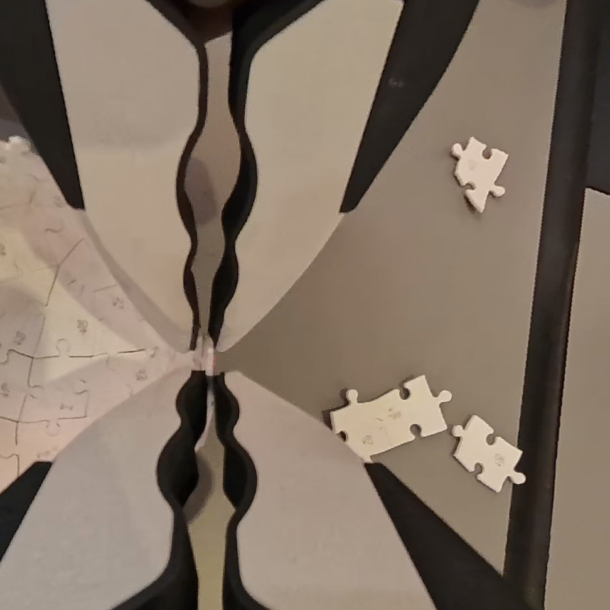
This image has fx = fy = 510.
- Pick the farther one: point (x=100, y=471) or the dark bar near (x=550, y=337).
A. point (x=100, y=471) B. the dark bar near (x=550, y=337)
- B
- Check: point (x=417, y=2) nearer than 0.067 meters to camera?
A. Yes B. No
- B
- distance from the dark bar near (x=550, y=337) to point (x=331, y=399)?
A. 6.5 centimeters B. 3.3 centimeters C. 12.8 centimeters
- C
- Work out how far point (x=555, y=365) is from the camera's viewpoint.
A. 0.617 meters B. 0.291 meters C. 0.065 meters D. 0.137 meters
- B
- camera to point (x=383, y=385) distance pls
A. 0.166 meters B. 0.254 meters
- B
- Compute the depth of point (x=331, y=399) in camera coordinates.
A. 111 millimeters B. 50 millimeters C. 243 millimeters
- C
